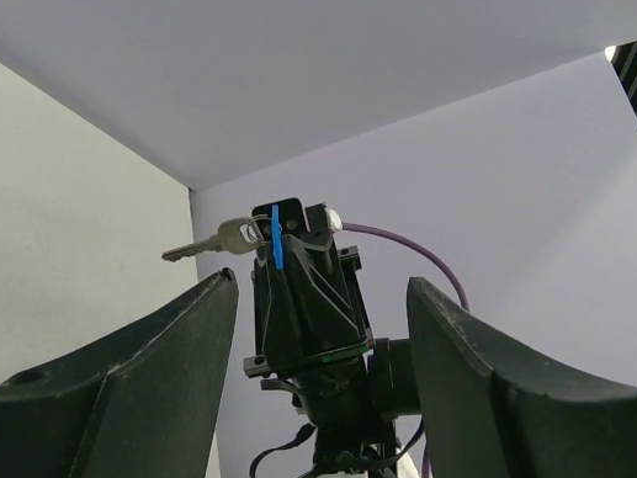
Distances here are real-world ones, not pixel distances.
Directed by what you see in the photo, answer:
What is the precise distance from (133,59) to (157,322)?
758mm

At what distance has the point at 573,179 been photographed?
90.9 centimetres

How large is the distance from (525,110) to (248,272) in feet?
2.22

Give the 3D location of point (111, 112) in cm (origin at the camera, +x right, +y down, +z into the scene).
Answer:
(-36.3, -22.2, 85.4)

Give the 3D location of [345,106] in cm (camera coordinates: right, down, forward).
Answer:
(5.5, -26.8, 97.5)

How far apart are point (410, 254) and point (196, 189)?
53.2 cm

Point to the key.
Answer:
(208,245)

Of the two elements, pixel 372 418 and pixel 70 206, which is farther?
pixel 70 206

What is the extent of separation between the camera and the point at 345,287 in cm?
30.9

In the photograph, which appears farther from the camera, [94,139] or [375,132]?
[375,132]

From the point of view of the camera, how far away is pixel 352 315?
0.29m

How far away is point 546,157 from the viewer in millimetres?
939

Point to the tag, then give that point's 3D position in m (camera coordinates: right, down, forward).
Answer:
[277, 237], at (-0.019, -0.001, 0.228)

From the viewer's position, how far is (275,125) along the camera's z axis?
98.7 cm

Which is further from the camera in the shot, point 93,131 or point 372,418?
point 93,131

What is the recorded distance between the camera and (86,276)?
727 millimetres

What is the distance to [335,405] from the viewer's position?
349 mm

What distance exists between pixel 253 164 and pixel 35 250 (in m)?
0.55

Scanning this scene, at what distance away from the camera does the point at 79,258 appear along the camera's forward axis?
28.52 inches
